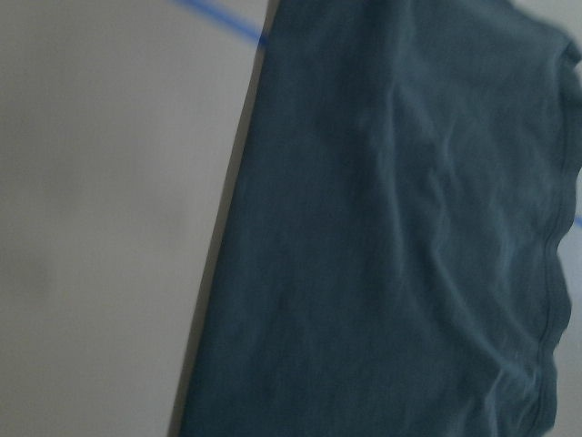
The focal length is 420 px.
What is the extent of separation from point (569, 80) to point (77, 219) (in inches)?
18.84

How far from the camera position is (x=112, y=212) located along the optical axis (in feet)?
0.741

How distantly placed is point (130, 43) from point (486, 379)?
0.364 metres

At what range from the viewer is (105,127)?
22.6 centimetres

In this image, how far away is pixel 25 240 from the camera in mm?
206

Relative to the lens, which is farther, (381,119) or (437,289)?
(437,289)

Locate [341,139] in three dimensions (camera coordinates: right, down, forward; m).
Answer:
(0.034, -0.056, 0.289)

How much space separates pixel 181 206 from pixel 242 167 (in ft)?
0.145

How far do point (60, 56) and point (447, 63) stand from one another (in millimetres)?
283

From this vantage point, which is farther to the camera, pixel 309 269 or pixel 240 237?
pixel 309 269

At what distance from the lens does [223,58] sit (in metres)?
0.260

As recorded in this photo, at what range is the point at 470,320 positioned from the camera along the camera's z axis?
0.353 meters

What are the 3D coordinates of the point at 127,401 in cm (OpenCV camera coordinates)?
(-8.8, 9.7, 22.8)

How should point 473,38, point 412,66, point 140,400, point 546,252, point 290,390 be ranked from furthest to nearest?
point 546,252 → point 473,38 → point 412,66 → point 290,390 → point 140,400

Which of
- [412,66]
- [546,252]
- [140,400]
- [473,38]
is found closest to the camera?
[140,400]

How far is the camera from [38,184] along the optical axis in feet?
0.687

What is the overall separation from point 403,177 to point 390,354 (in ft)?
0.434

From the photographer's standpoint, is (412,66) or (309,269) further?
(412,66)

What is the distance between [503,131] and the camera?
383 mm

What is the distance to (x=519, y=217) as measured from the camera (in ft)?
1.283

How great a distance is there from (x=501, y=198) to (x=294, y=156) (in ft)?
0.705

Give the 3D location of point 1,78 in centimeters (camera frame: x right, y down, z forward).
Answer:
(-14.0, -6.9, 20.4)

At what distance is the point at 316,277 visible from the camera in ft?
0.933
